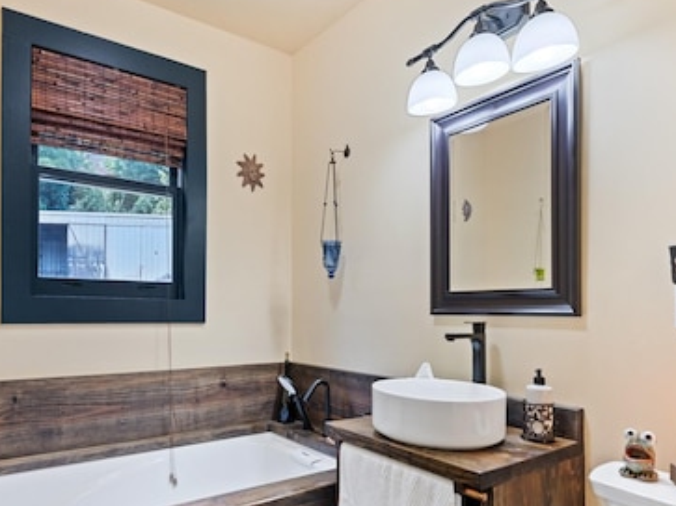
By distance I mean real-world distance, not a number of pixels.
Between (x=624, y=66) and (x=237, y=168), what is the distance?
1729 mm

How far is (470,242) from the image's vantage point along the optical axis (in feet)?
6.19

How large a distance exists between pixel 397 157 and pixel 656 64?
947 mm

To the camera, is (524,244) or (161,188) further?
(161,188)

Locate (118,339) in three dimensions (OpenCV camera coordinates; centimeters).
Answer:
(-103, 41, 215)

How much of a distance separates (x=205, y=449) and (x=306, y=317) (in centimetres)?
85

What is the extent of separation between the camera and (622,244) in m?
1.49

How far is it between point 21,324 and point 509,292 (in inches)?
75.1

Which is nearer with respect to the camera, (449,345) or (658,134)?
(658,134)

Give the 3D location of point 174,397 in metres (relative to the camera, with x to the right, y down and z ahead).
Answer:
(-0.81, 0.71, 2.25)

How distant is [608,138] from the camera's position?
1.55 meters

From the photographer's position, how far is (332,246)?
2.38m

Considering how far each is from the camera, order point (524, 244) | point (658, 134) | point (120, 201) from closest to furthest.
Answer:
1. point (658, 134)
2. point (524, 244)
3. point (120, 201)

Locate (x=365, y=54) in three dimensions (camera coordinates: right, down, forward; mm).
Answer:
(107, -905, 2406)

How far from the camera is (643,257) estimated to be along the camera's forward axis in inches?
56.9

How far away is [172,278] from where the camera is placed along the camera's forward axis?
236 cm

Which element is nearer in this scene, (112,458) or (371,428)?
(371,428)

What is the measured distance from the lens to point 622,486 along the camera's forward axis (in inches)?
47.1

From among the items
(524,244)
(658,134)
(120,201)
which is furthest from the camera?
(120,201)

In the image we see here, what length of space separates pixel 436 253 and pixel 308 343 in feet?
3.13

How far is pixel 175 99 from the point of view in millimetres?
2425

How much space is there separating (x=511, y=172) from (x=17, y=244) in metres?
1.93

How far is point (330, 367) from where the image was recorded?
243cm
